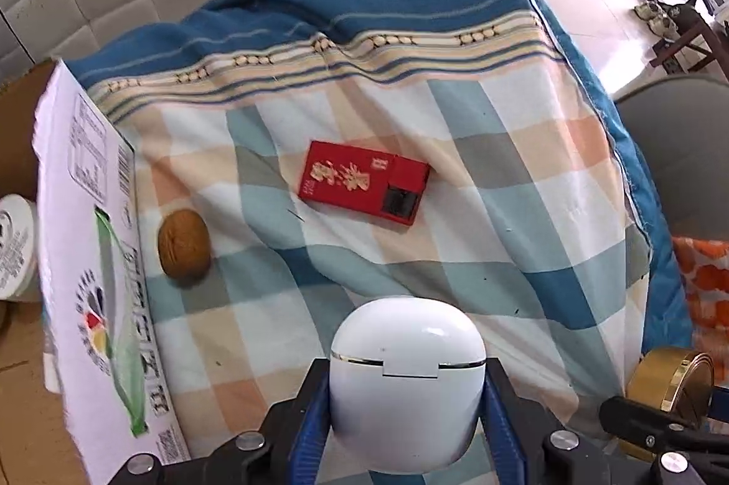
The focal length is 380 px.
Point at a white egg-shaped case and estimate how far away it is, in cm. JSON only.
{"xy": [408, 385], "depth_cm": 9.3}
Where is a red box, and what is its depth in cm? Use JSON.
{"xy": [363, 181], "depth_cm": 21.0}
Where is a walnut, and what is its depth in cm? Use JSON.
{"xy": [184, 250], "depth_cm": 19.0}
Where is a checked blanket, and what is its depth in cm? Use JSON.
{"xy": [375, 105], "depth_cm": 21.6}
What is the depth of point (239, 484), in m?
0.06
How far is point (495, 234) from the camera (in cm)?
21.8
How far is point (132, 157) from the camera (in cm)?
19.3
